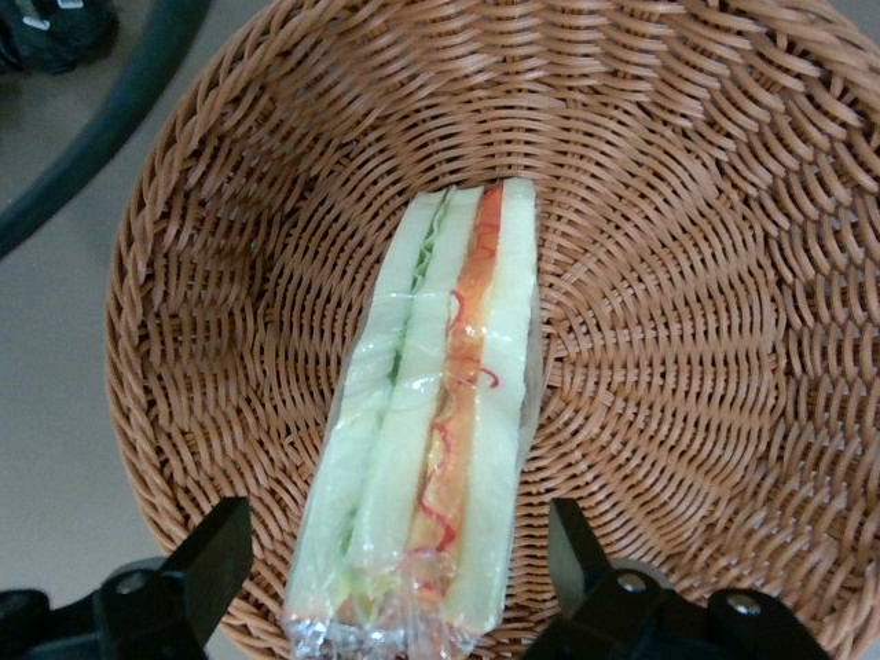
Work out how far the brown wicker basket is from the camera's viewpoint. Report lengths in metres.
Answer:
Measured from the camera, the brown wicker basket is 0.201 metres away.
